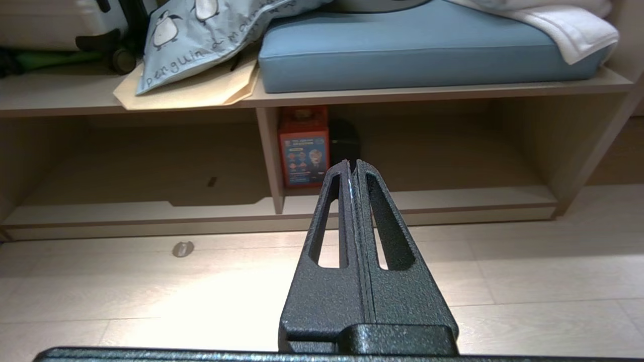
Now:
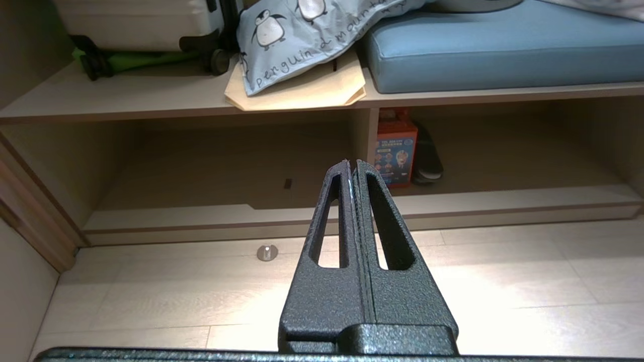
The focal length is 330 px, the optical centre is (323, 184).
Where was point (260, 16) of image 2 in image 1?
[161, 16]
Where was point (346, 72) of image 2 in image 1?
[240, 72]
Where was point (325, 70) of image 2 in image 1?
[223, 70]
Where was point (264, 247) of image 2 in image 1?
[181, 243]
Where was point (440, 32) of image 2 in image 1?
[326, 32]
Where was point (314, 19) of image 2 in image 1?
[206, 19]
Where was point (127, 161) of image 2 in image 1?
[62, 158]
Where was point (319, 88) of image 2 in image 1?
[209, 87]
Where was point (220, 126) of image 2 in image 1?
[160, 124]
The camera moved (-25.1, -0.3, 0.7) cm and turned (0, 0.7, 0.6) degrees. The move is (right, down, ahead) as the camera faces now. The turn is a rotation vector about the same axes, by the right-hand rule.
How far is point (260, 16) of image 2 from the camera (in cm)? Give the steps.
Same point in image 1: (161, 16)
Lens distortion: small
Without the rotation = (161, 16) rotated by (0, -0.7, -0.6) degrees = (154, 17)
Disparity in x = 154 - 260 = -106 px
Pixels from centre = 154 - 323 = -169 px
Depth = (focal length · move right - pixels from centre · move ahead) / disparity = (330 · (-25.1) - (-169) · 0.7) / (-106) = (-8283 - (-118.3)) / (-106) = -8164.7 / (-106) = 77.0 cm
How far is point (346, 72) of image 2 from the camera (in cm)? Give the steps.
Same point in image 1: (240, 72)
Lens distortion: small
Without the rotation = (240, 72) rotated by (0, -0.7, -0.6) degrees = (235, 73)
Disparity in x = 235 - 346 = -111 px
Pixels from centre = 235 - 323 = -88 px
Depth = (focal length · move right - pixels from centre · move ahead) / disparity = (330 · (-25.1) - (-88) · 0.7) / (-111) = (-8283 - (-61.6)) / (-111) = -8221.4 / (-111) = 74.1 cm
